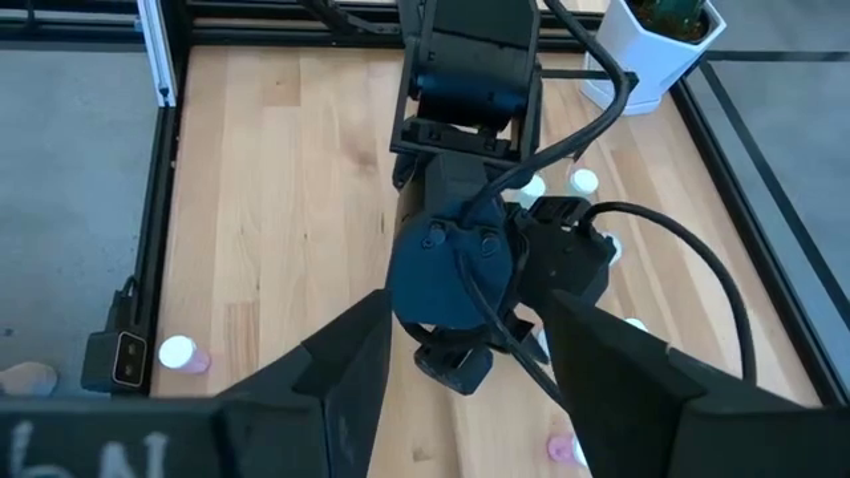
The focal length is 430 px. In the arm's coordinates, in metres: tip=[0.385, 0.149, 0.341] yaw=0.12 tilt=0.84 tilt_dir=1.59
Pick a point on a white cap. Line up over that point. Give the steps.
White cap: at (178, 347)
Going straight down, the gripper lands at: (395, 420)
Gap right in the image ≈ -0.189 m
Gap up in the image ≈ 0.050 m
Image right, in the arm's axes = (cos(yaw), sin(yaw)) = (cos(0.12), sin(0.12)) = (0.993, 0.120)
Image up, in the arm's axes = (-sin(yaw), cos(yaw)) = (-0.120, 0.993)
Move = gap right × image right + gap up × image up = -0.189 × (0.993, 0.120) + 0.050 × (-0.120, 0.993) = (-0.194, 0.027) m
Target = tip + move = (0.385, 0.149) + (-0.194, 0.027) = (0.191, 0.176) m
Length of the move = √((-0.194)² + 0.027²) = 0.196 m
Already lined up (within 0.02 m)? 0.196 ≥ 0.02, so no
